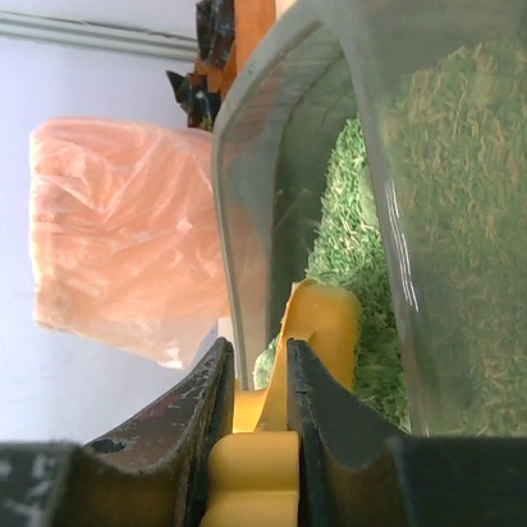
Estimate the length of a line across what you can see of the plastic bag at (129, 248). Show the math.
Physical size ≈ 23.4 cm
Edge pixels: (129, 123), (129, 351)
Size in the image = 351 - 123 = 228 px
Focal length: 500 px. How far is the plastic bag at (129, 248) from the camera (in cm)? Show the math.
Depth = focal length × physical size / size in the image = 500 × 23.4 / 228 = 51.3 cm
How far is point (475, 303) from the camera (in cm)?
13.3
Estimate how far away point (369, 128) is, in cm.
13.6
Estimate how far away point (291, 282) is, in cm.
36.5
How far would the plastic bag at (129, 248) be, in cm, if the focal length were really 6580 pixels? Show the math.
Depth = focal length × physical size / size in the image = 6580 × 23.4 / 228 = 675.3 cm
